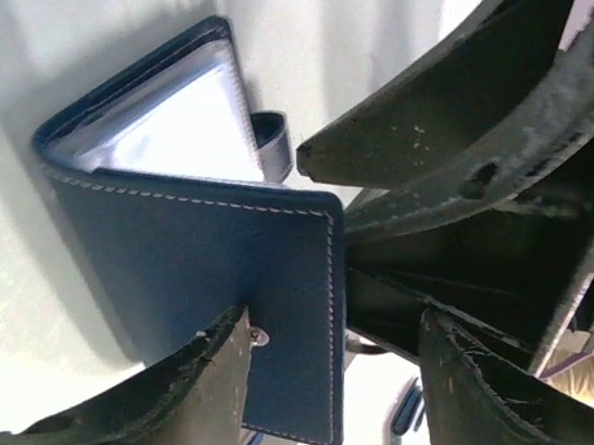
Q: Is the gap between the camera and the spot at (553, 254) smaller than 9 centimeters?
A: No
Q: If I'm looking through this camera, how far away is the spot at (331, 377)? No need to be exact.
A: Around 15 centimeters
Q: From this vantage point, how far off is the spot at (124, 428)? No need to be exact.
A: Around 7 centimeters
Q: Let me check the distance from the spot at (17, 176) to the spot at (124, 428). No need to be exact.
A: Around 10 centimeters
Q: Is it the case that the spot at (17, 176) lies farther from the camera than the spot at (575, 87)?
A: Yes
